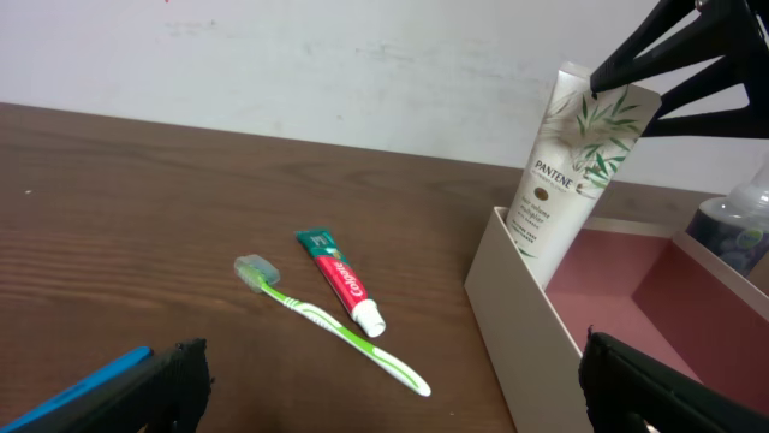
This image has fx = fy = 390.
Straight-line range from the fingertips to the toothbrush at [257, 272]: 10 inches.
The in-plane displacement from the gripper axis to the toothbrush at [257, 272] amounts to 4 inches left and 4 inches down.
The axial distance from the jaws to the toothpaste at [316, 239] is 10 inches.
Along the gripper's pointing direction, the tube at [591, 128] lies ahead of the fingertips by 7 inches.
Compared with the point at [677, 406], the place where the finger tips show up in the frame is higher.
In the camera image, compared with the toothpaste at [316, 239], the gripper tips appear lower.
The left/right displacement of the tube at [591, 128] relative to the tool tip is 5 inches right.
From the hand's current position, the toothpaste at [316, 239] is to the left.
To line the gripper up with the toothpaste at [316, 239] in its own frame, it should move 3 inches left and 4 inches down.
